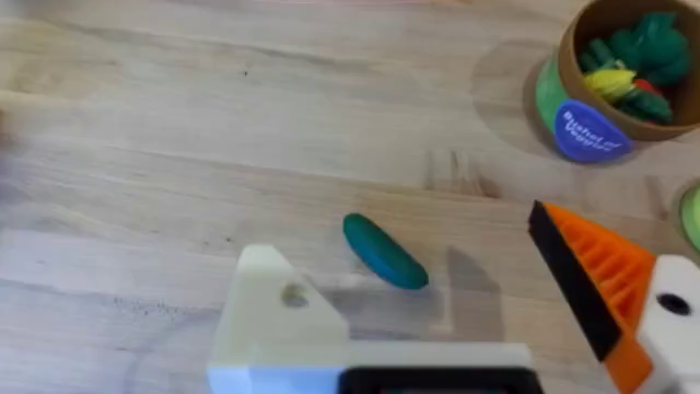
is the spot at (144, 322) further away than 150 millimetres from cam yes
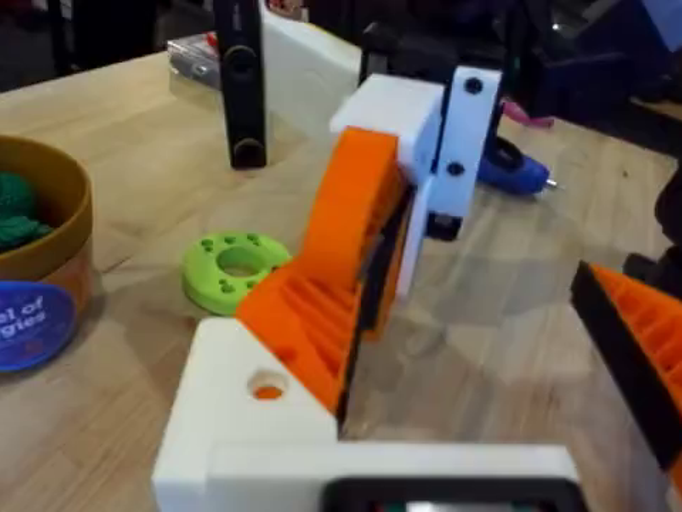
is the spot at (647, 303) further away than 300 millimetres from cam no
